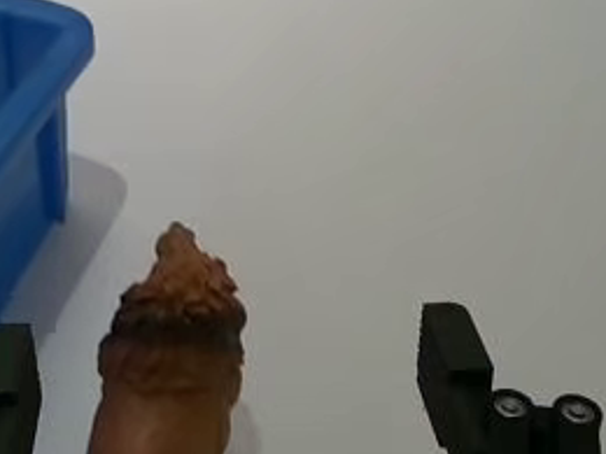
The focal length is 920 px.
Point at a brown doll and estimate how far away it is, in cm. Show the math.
Location: (171, 348)
Endpoints: (102, 391), (230, 417)
Span in the image = √((230 − 102)² + (417 − 391)²) = 131 px
Physical span ≈ 3.0 cm
Distance = focal length × physical span / span in the image = 920 × 3.0 / 131 = 21.1 cm
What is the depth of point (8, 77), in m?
0.295
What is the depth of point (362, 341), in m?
0.278
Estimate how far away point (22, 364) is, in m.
0.161
